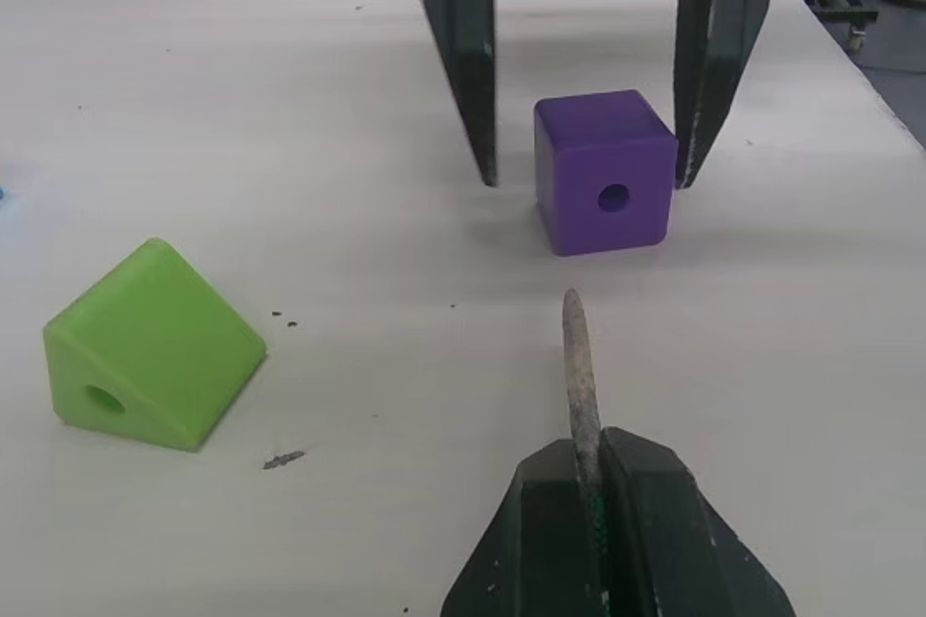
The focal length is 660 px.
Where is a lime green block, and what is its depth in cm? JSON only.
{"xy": [150, 352], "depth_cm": 11.8}
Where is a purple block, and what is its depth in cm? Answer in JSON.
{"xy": [606, 153], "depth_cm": 14.7}
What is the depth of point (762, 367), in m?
0.13
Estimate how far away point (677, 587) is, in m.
0.07
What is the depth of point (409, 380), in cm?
13.6
